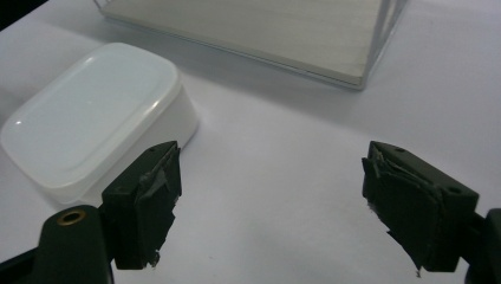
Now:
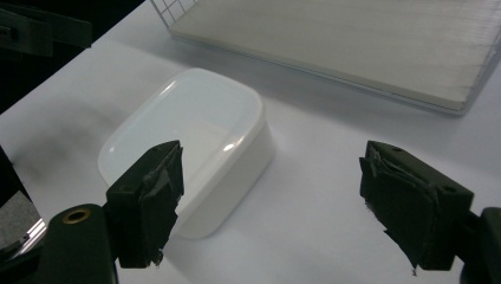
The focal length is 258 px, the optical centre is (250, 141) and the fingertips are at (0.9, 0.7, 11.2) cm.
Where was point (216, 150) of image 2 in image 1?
[128, 117]
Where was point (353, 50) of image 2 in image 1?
[273, 32]
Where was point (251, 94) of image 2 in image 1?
[166, 64]
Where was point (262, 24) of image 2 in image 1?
[193, 7]
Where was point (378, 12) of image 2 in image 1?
out of view
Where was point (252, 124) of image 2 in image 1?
[166, 92]
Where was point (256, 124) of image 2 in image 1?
[171, 92]
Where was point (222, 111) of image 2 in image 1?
[139, 81]
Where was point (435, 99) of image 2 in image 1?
[339, 75]
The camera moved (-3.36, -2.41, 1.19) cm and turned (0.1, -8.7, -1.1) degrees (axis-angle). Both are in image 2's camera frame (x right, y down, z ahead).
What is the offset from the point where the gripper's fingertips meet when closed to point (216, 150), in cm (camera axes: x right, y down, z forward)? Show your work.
In image 1: (128, 117)
Lens distortion: small
With the camera's turn undone = (128, 117) rotated by (-0.1, 8.7, 1.1) degrees = (174, 117)
Shift in x = 174 - 216 = -42 px
Pixels from centre = 174 - 250 = -76 px
Depth = (focal length · move right - pixels from centre · move ahead) / shift = (258 · (-3.36) - (-76) · 1.19) / (-42) = (-866.88 - (-90.44)) / (-42) = -776.44 / (-42) = 18.5 cm
Right of the camera = (x - centre x) · depth / focal length = (216 - 250) · 18.5 / 258 = -2.4 cm
Down from the camera = (y - centre y) · depth / focal length = (150 - 141) · 18.5 / 258 = 0.6 cm
From the fingertips = (right, down, depth) - fingertips = (-2.4, 0.6, 18.5) - (0.9, 0.7, 11.2) = (-3.3, -0.1, 7.3) cm
Between the fingers? no
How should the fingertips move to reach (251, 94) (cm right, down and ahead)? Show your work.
In image 1: (166, 64)
Lens distortion: small
With the camera's turn undone = (166, 64) rotated by (-0.1, 8.7, 1.1) degrees = (209, 66)
Shift in x = 209 - 251 = -42 px
Pixels from centre = 209 - 250 = -41 px
Depth = (focal length · move right - pixels from centre · move ahead) / shift = (258 · (-3.36) - (-41) · 1.19) / (-42) = (-866.88 - (-48.79)) / (-42) = -818.09 / (-42) = 19.5 cm
Right of the camera = (x - centre x) · depth / focal length = (251 - 250) · 19.5 / 258 = 0.1 cm
Down from the camera = (y - centre y) · depth / focal length = (94 - 141) · 19.5 / 258 = -3.6 cm
From the fingertips = (right, down, depth) - fingertips = (0.1, -3.6, 19.5) - (0.9, 0.7, 11.2) = (-0.8, -4.3, 8.3) cm
Between the fingers? no
